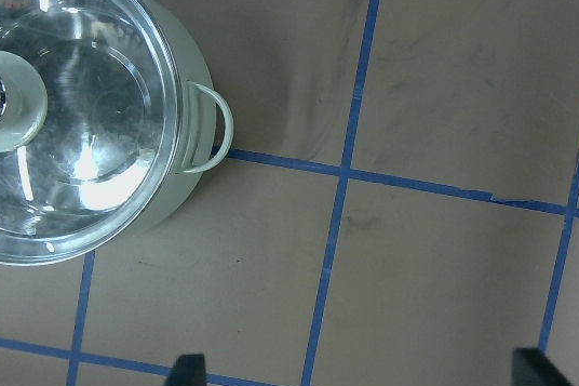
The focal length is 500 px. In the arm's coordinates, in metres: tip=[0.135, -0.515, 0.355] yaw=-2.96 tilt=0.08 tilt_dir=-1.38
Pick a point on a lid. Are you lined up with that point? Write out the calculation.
Lid: pixel (89, 132)
Where the gripper would land: (331, 228)
Error right in the image ≈ -0.188 m
Error up in the image ≈ 0.091 m
Image right, in the arm's axes = (cos(yaw), sin(yaw)) = (cos(-2.96), sin(-2.96)) = (-0.984, -0.181)
Image up, in the arm's axes = (-sin(yaw), cos(yaw)) = (0.181, -0.984)
Move = error right × image right + error up × image up = -0.188 × (-0.984, -0.181) + 0.091 × (0.181, -0.984) = (0.201, -0.056) m
New position = tip + move = (0.135, -0.515) + (0.201, -0.056) = (0.336, -0.571) m
Distance to move = √(0.201² + (-0.056)²) = 0.209 m
Lined up (within 0.02 m)? 0.209 ≥ 0.02, so no
